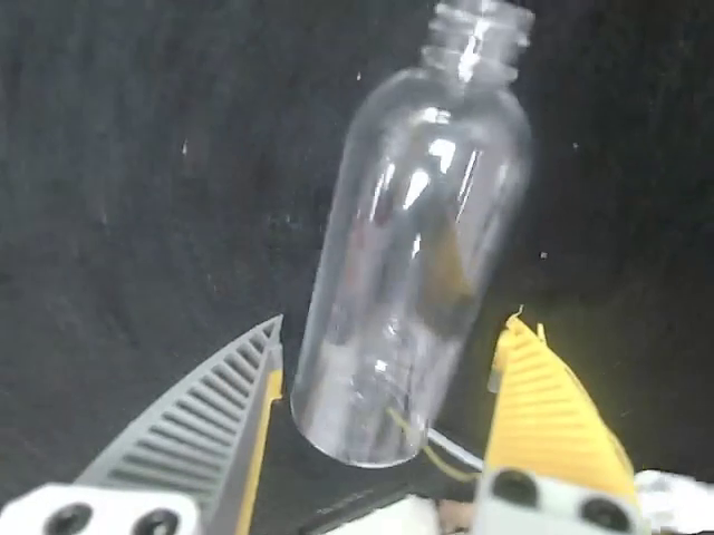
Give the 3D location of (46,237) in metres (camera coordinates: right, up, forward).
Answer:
(-0.085, 0.007, 0.145)

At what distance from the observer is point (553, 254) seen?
15.3 cm

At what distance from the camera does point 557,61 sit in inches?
5.01

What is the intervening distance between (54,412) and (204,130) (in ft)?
0.38

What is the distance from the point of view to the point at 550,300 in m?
0.16

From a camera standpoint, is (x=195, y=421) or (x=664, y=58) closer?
(x=195, y=421)

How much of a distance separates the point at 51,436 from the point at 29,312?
53 mm

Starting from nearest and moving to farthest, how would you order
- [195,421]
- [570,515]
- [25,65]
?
[570,515]
[195,421]
[25,65]

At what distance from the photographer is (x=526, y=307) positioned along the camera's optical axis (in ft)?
0.53

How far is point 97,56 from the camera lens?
0.12 meters

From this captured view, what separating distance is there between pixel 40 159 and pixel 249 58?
0.205ft

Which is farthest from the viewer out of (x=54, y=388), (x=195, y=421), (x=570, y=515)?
(x=54, y=388)

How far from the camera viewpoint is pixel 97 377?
0.17 m

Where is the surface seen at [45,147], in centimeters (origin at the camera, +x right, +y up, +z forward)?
(-7.9, 3.0, 13.3)

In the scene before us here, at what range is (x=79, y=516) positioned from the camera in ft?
0.23

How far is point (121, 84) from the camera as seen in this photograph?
0.415 feet

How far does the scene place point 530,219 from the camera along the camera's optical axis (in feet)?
0.48

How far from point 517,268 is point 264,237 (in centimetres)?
7.7

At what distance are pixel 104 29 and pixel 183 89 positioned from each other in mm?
22

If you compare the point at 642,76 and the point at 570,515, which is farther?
the point at 642,76

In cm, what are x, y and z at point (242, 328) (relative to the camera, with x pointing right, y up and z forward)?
(-3.3, -2.2, 16.2)

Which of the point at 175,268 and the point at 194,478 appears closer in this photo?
the point at 194,478

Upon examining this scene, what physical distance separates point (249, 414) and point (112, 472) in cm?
2.7
